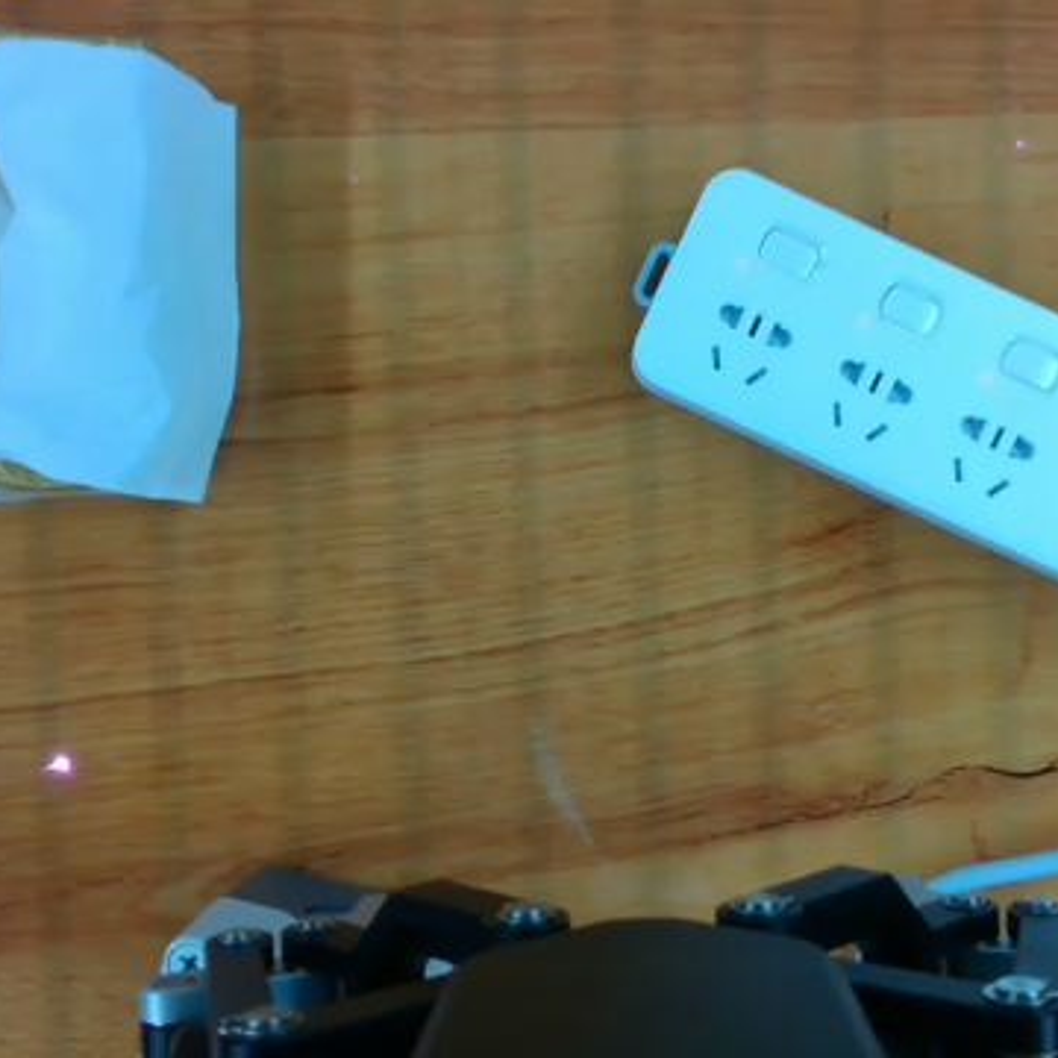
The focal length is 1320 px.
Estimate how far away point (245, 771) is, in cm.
44.7
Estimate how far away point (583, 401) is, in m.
0.447
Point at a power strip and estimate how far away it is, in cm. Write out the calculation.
Position in the image: (827, 339)
Edges: (909, 509), (1009, 292)
Span in pixels = √((1009 − 909)² + (509 − 292)²) = 239 px
True span ≈ 7.5 cm
Distance from the camera = focal length × true span / span in pixels = 1320 × 7.5 / 239 = 41.4 cm
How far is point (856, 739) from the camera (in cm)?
45.1
